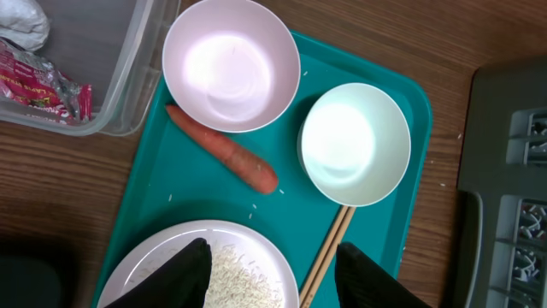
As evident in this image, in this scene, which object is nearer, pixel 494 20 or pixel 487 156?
pixel 487 156

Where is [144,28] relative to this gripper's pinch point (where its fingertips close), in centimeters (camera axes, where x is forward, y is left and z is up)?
(7.9, 8.1, 11.3)

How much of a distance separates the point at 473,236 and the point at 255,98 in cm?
30.9

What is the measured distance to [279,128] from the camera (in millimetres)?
297

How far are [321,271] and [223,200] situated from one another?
5.24 inches

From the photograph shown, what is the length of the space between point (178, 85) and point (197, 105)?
2.5 centimetres

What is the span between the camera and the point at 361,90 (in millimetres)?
269

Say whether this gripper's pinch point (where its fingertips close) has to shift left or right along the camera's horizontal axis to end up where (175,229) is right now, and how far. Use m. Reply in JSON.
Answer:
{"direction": "left", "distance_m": 0.090}

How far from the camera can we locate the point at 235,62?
282 mm

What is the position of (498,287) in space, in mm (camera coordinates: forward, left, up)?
(299, -244, -145)

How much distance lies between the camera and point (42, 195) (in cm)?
24.7

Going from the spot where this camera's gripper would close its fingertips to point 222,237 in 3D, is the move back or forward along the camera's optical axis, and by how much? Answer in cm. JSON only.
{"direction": "forward", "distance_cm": 17.6}

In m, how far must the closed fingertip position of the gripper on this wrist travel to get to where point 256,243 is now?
0.191

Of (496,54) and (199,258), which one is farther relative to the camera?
(496,54)

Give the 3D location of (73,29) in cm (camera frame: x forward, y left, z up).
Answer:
(25.1, 18.4, 11.4)

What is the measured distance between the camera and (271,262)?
0.282 m

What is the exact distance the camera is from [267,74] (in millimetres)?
286

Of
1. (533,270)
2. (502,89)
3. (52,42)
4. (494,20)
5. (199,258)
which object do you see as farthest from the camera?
(494,20)

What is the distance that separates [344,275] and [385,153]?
0.236 m

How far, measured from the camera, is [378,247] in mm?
327

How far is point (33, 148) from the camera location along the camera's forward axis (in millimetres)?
245

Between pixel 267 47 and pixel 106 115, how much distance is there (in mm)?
166

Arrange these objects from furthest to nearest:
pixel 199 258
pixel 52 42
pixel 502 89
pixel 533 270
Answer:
pixel 502 89, pixel 533 270, pixel 52 42, pixel 199 258

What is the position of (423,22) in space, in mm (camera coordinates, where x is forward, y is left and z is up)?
(349, -189, 168)

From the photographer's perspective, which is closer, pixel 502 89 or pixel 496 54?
pixel 502 89

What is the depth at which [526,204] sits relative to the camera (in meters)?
0.288

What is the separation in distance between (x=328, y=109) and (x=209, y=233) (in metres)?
0.172
